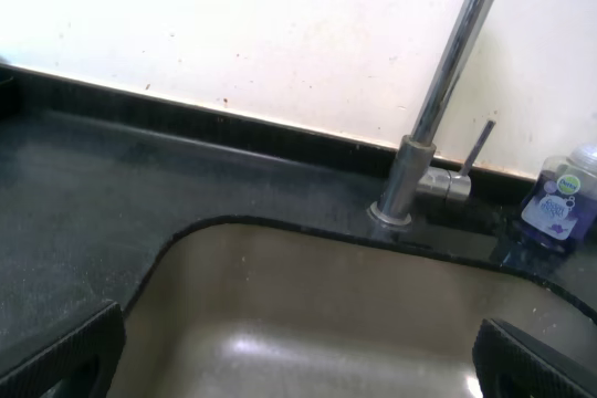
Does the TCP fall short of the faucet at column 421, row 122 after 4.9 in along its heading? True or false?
True

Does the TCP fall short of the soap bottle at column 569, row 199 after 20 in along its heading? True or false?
False

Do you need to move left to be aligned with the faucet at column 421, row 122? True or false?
False

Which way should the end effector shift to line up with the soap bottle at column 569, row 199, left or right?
Right

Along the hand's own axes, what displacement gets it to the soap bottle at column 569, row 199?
Right by 11.9 in; down by 4.5 in; forward by 11.7 in

